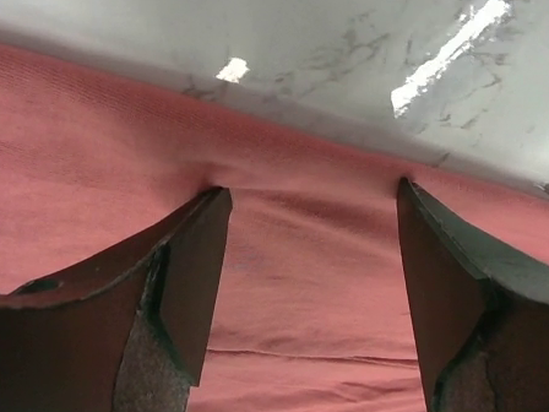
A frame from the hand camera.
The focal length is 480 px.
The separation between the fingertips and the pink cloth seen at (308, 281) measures 57mm.
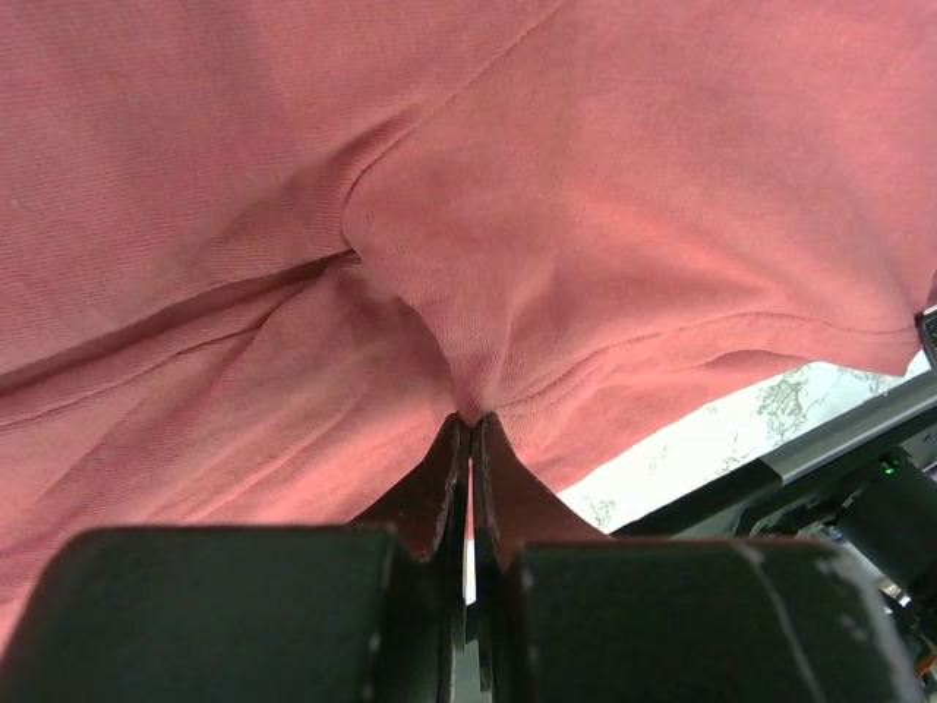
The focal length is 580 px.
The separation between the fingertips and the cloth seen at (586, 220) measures 60mm.
